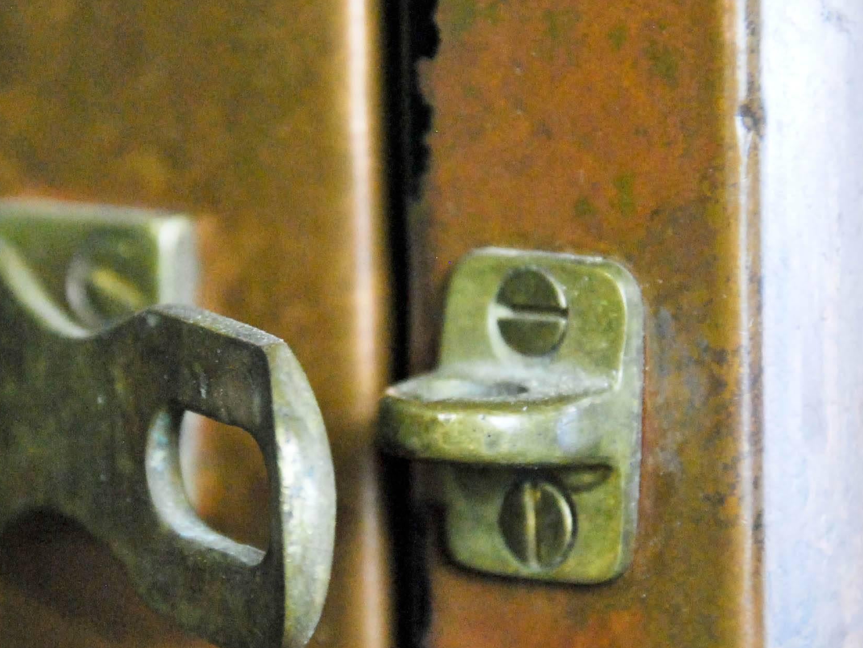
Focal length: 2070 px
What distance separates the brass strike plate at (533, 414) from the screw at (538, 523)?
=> 17 mm.
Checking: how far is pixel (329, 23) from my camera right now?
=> 233 mm.
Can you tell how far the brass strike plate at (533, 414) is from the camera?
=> 219 mm.
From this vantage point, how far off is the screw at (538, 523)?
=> 231 mm.
